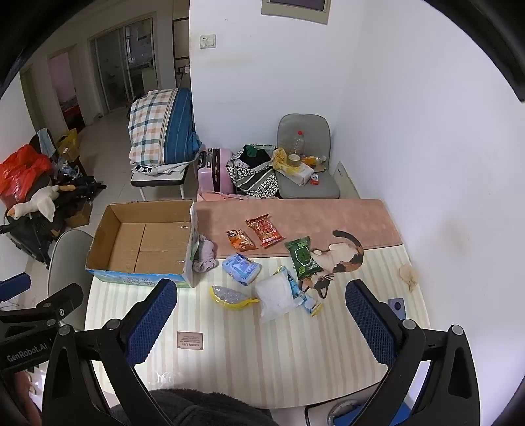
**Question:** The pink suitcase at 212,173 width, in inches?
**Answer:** 7.5 inches

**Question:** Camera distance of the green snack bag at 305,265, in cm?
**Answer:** 58.5 centimetres

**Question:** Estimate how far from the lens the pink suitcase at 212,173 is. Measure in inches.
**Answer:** 48.2 inches

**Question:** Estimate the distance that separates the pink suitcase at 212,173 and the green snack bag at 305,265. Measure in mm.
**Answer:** 885 millimetres

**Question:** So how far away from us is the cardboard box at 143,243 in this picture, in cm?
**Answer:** 61.6 centimetres

